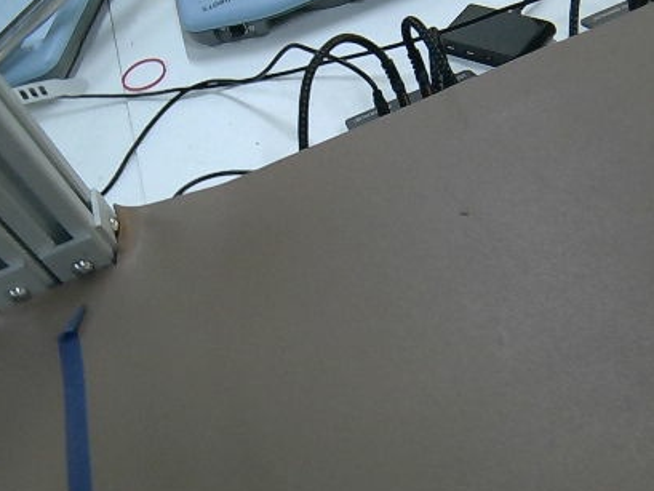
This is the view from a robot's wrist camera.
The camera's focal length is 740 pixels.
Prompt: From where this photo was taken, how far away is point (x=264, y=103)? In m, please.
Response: 0.579 m, roughly.

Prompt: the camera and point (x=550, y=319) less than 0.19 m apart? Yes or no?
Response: No

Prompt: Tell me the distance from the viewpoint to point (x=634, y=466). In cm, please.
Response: That's 23.8 cm.

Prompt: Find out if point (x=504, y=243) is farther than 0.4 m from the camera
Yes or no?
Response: No

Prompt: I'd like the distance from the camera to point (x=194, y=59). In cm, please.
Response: I'd estimate 64.3 cm.

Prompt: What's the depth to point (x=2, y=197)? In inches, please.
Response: Depth: 12.3 in.

